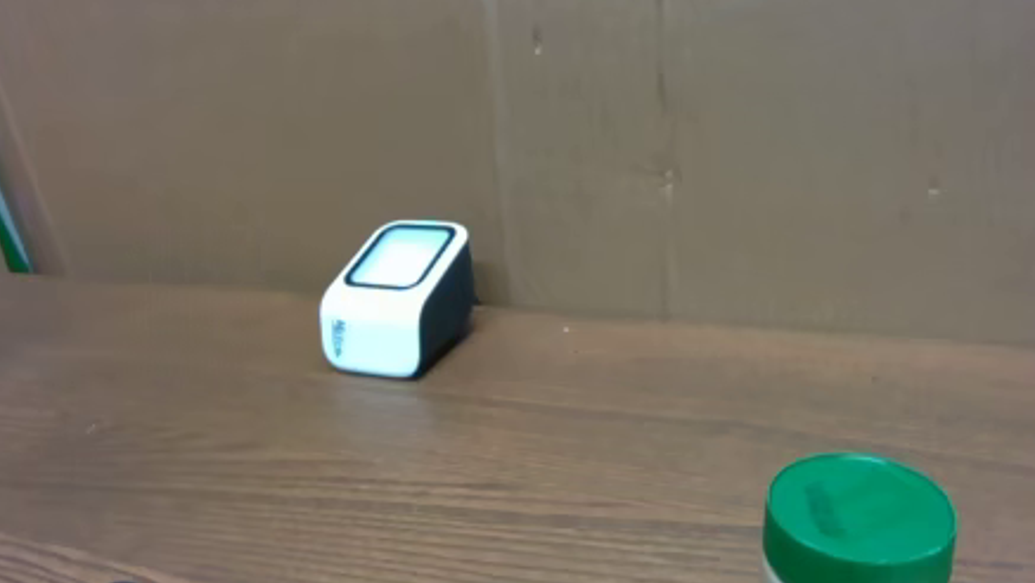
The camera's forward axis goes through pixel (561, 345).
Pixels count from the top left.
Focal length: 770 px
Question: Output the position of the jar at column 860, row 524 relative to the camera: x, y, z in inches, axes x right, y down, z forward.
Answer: [4.1, 2.5, 10.5]

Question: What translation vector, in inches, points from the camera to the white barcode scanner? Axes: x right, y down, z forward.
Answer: [-4.8, -1.3, 22.5]

